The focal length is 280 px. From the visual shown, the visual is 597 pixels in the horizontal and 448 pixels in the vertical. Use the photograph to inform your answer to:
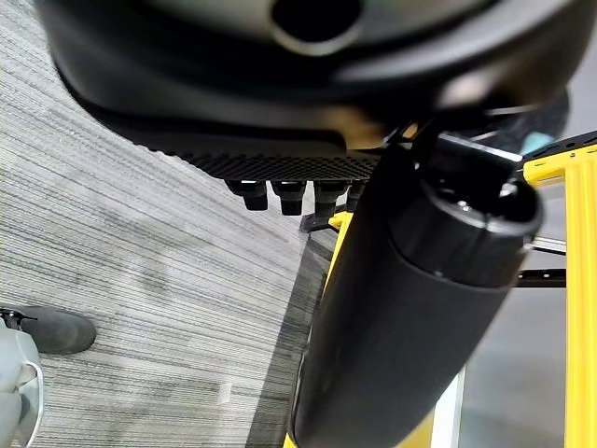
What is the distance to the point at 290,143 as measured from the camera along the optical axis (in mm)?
65

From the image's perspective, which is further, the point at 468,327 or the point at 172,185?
the point at 172,185

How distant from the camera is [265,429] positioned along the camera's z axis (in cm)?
68.9

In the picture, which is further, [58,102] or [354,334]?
[58,102]

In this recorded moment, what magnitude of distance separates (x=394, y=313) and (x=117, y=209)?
60.0 centimetres

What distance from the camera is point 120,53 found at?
0.153 feet

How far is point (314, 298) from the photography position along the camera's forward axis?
808 mm

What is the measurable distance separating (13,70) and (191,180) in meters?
0.320

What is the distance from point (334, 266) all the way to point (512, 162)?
47 mm

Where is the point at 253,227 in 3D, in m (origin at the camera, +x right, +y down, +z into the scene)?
(-0.150, -0.025, 0.697)

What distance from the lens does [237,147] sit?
2.60 inches

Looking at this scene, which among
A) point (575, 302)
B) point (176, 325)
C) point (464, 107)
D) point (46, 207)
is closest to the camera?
point (464, 107)

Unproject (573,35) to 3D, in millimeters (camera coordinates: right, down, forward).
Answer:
(39, -31, 42)

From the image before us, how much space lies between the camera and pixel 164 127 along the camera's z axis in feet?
0.199

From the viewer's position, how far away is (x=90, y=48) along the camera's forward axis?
0.046 meters

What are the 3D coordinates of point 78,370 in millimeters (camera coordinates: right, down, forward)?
(-398, 223, 475)

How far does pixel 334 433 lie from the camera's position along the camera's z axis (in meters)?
0.088

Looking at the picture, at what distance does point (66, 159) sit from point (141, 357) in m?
0.377

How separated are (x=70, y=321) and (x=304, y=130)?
23.21 inches

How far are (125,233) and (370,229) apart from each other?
0.591m

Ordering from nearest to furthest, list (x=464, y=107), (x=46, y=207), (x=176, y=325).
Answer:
(x=464, y=107), (x=46, y=207), (x=176, y=325)

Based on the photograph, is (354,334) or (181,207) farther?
(181,207)

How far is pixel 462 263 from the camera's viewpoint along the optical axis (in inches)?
2.18
